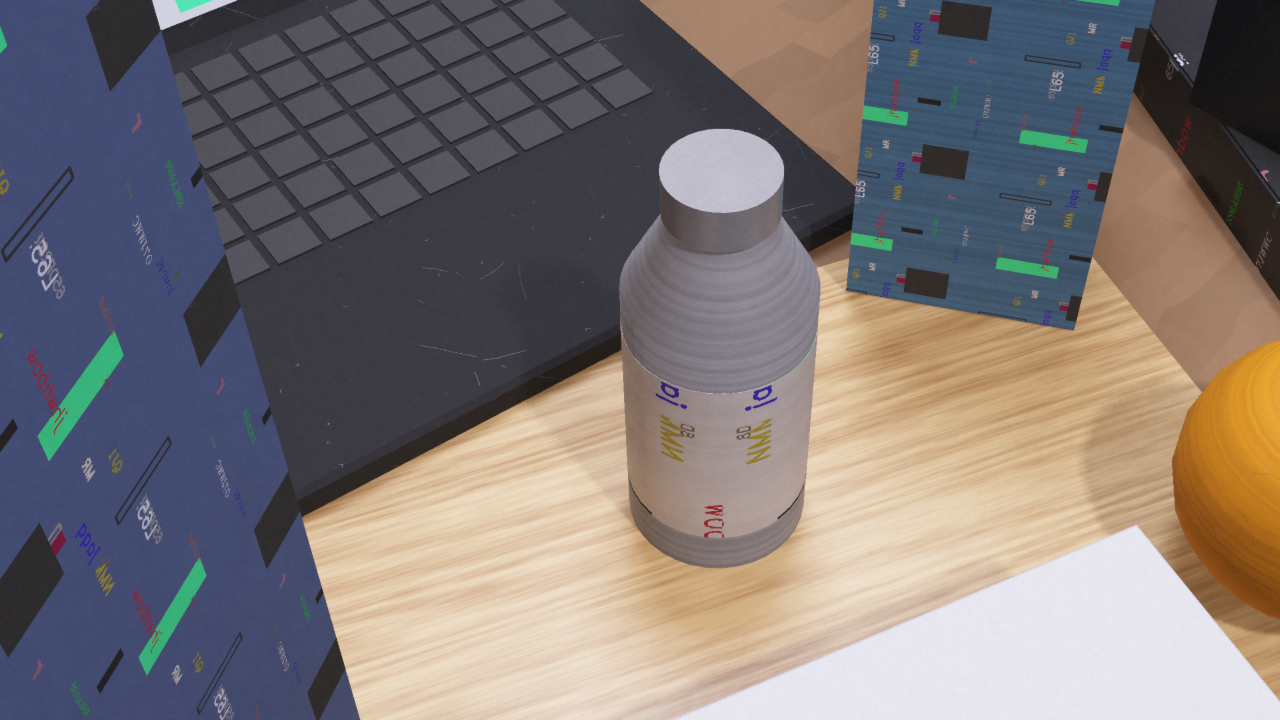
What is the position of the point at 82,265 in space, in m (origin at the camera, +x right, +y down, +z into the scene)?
(-0.083, -0.014, 0.253)

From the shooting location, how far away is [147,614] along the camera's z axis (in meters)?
0.297

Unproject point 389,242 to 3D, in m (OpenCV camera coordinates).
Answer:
(-0.083, -0.039, 0.562)

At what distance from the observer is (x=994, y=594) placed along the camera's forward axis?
403 millimetres

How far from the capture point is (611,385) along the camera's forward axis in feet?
1.749

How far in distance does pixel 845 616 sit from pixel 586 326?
12.6 centimetres

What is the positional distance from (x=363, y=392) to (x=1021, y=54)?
0.218 m

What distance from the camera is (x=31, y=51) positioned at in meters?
0.230

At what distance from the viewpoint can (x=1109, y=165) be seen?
491 millimetres

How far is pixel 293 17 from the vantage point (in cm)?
64.5

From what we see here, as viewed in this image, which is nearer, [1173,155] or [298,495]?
[298,495]

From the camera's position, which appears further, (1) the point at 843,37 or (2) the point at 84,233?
(1) the point at 843,37

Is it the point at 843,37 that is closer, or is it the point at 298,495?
the point at 298,495

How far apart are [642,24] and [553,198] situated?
9.9 cm

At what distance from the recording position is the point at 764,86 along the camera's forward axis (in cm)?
63.0

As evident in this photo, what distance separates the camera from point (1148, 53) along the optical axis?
0.605 metres

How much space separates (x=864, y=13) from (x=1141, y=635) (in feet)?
1.085
